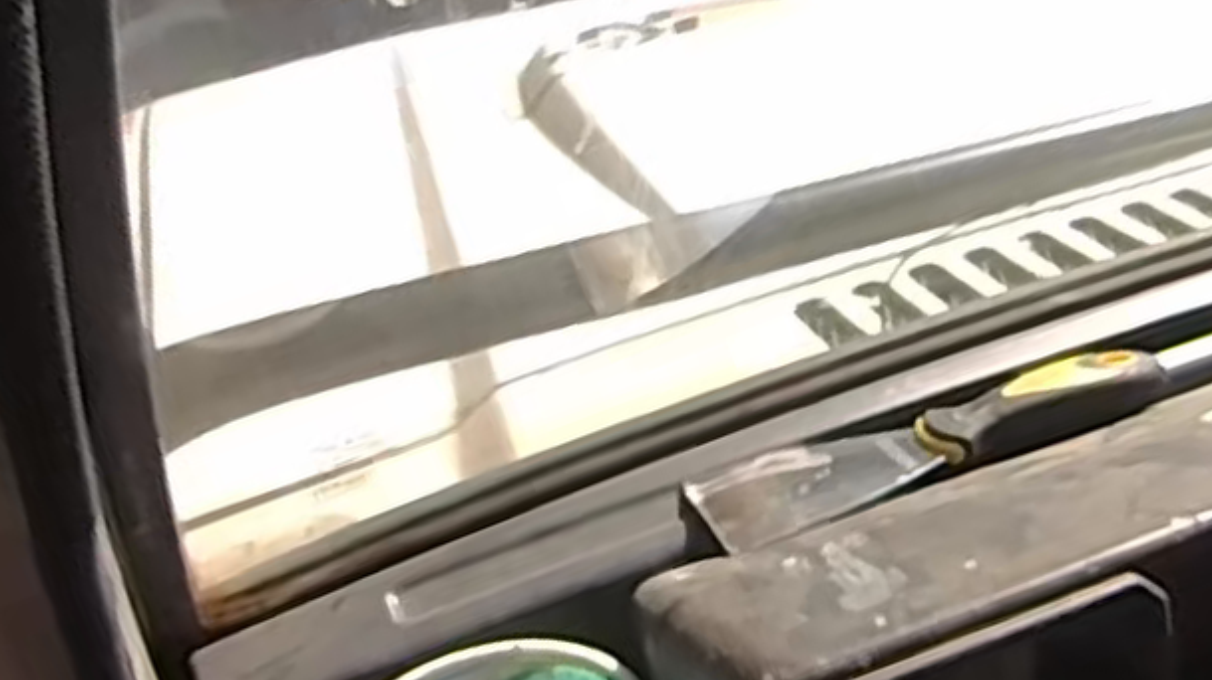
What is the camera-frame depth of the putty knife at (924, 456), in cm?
51.3
